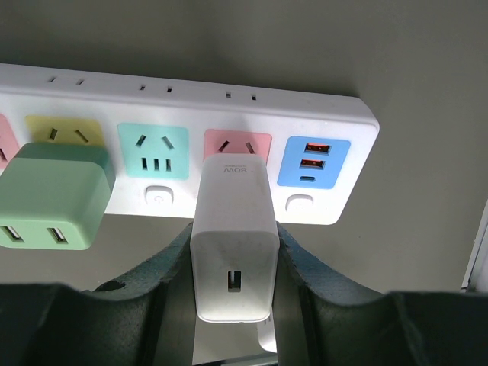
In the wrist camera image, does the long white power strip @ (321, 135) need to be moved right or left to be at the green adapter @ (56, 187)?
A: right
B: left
B: left

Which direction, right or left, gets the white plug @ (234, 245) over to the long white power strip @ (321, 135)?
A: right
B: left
A: right

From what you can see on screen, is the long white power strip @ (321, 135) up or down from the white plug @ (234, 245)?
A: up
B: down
A: up

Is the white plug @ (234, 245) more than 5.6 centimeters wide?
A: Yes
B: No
B: No

